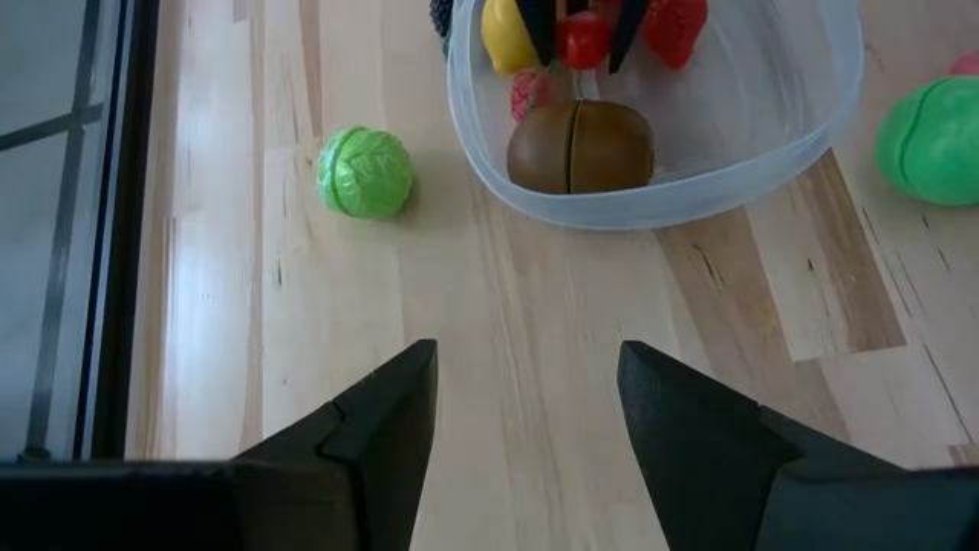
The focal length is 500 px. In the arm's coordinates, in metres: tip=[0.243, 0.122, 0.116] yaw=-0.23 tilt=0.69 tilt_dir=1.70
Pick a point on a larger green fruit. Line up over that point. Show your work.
Larger green fruit: pixel (929, 141)
Where the gripper would land: (594, 398)
Offset right in the image ~ 0.134 m
Offset up in the image ~ 0.090 m
Image right, in the arm's axes = (cos(yaw), sin(yaw)) = (cos(-0.23), sin(-0.23)) = (0.974, -0.228)
Image up, in the arm's axes = (-sin(yaw), cos(yaw)) = (0.228, 0.974)
Move = offset right * image right + offset up * image up = 0.134 * (0.974, -0.228) + 0.090 * (0.228, 0.974) = (0.151, 0.057) m
Goal = tip + move = (0.243, 0.122) + (0.151, 0.057) = (0.394, 0.179) m
Distance to move = sqrt(0.151**2 + 0.057**2) = 0.161 m
Lined up before moving (within 0.02 m)? 0.161 >= 0.02, so no
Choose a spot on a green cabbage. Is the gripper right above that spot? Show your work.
Green cabbage: pixel (364, 173)
Where the gripper would land: (594, 398)
Offset right in the image ~ -0.105 m
Offset up in the image ~ 0.111 m
Image right, in the arm's axes = (cos(yaw), sin(yaw)) = (cos(-0.23), sin(-0.23)) = (0.974, -0.228)
Image up, in the arm's axes = (-sin(yaw), cos(yaw)) = (0.228, 0.974)
Move = offset right * image right + offset up * image up = -0.105 * (0.974, -0.228) + 0.111 * (0.228, 0.974) = (-0.077, 0.132) m
Goal = tip + move = (0.243, 0.122) + (-0.077, 0.132) = (0.166, 0.254) m
Distance to move = sqrt((-0.077)**2 + 0.132**2) = 0.153 m
Lined up (within 0.02 m)? 0.153 >= 0.02, so no
